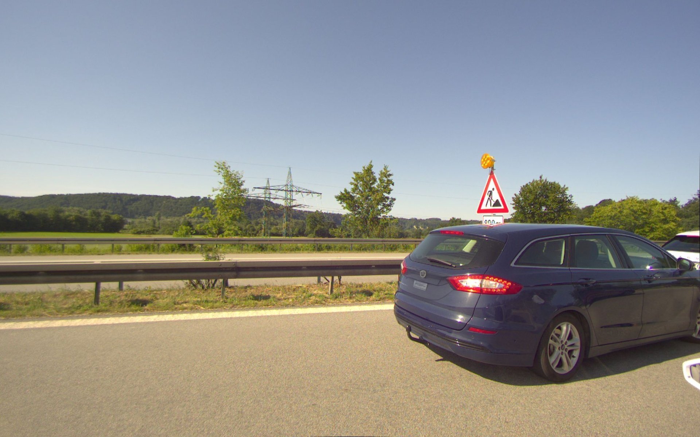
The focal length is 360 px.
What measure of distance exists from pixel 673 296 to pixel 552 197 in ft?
123

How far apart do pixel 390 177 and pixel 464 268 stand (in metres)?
24.9

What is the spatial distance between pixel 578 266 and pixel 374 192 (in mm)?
22647

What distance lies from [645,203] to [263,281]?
44463mm

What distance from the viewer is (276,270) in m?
6.36

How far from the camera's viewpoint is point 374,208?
26.6 m

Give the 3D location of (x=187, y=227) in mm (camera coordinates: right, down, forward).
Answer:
(-9714, 363, 21174)

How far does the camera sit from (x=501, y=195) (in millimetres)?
8515

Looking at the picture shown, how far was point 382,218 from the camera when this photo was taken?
25546 millimetres

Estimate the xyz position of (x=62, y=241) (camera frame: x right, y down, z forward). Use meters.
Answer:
(-15.99, 1.11, 19.80)

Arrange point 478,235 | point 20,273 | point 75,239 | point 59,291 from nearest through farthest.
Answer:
point 478,235 < point 20,273 < point 59,291 < point 75,239

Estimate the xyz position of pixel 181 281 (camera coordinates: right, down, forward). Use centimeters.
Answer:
(-352, 120, 737)

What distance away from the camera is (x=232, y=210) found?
22439 millimetres

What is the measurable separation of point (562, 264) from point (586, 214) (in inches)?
1798

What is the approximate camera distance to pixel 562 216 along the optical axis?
36479 mm

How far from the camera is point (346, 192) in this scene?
27089 mm

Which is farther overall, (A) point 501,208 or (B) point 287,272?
(A) point 501,208

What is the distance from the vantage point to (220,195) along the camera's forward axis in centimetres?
2271

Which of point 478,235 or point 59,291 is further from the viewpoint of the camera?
point 59,291

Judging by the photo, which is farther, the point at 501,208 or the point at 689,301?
the point at 501,208

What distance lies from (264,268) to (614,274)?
4.99 m

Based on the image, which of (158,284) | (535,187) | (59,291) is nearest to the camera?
(59,291)

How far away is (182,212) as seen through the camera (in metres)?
21.8
